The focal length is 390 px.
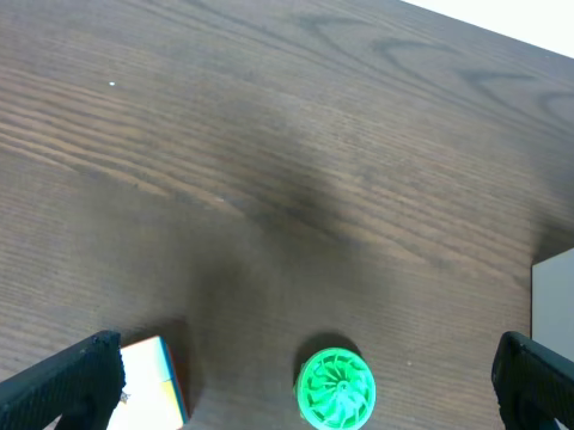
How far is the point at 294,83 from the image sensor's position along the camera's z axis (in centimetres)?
39.1

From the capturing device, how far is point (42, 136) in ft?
1.047

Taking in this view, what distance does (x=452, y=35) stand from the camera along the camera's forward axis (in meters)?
0.472

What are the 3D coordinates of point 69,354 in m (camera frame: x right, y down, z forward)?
(-0.044, 0.028, 0.080)

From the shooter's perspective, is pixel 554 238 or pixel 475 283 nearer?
pixel 475 283

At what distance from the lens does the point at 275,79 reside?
0.389 m

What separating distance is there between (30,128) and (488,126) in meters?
0.438

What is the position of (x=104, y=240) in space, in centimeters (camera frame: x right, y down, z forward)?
(-13.4, 1.9, 29.1)

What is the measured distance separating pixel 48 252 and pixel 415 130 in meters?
0.340

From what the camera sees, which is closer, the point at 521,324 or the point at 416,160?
the point at 521,324

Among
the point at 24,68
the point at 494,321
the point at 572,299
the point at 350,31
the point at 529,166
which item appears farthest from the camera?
the point at 350,31

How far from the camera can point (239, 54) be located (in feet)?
1.298

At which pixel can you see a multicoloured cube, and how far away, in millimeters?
[152, 381], 211 millimeters

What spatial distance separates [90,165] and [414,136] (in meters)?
0.297

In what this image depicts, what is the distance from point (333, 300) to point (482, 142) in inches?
9.62

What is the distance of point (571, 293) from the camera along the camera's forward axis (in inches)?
11.21

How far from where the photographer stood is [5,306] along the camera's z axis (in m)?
0.261

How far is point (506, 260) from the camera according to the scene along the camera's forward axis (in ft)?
1.124
